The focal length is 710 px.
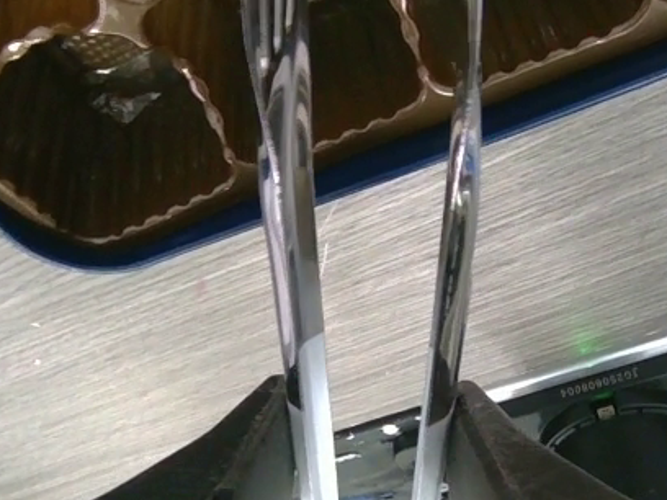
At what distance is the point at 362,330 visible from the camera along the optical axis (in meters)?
0.272

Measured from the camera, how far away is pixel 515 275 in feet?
0.826

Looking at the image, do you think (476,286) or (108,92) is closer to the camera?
(108,92)

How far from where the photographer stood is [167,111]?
180 millimetres

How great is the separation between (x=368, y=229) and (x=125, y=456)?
18.0cm

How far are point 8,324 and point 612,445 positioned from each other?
0.239 metres

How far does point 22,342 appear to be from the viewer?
0.270 m

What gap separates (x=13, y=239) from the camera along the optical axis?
0.149 meters

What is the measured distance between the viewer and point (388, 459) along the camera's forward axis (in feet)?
1.116

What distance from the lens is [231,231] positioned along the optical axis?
0.501ft

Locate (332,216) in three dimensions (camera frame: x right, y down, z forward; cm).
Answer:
(0.0, -1.0, 23.0)

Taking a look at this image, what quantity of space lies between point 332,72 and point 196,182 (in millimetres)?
38

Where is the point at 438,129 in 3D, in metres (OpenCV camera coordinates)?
(0.021, -0.024, 0.144)

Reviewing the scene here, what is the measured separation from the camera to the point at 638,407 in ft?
0.944

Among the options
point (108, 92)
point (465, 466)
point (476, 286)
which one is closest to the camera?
point (465, 466)

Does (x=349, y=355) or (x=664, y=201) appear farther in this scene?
(x=349, y=355)

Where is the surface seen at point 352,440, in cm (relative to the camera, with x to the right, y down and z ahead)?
(0.9, 9.0, 32.8)

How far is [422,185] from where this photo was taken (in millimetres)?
221

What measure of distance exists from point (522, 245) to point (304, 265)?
0.146 m

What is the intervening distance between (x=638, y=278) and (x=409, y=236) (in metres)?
0.091

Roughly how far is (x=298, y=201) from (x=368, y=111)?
4.4cm

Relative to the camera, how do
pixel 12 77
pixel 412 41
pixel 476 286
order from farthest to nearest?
pixel 476 286 → pixel 12 77 → pixel 412 41

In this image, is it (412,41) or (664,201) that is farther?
(664,201)
